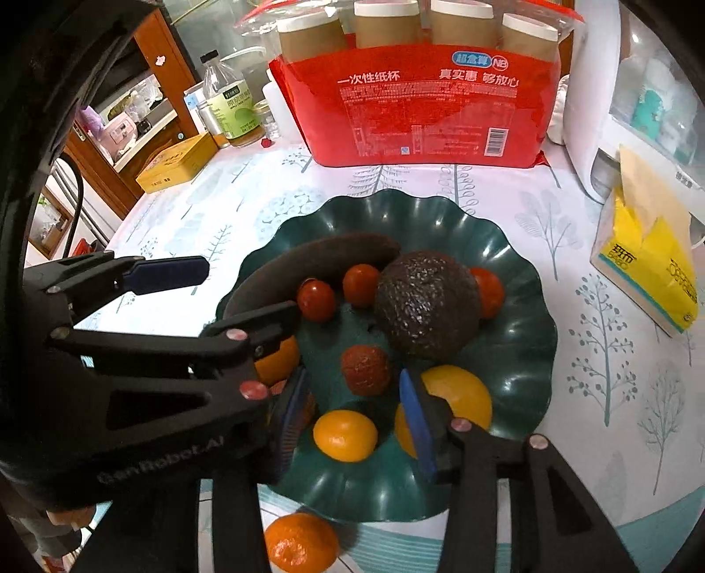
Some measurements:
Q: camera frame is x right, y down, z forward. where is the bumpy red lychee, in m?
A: [0.007, 0.037, 0.144]
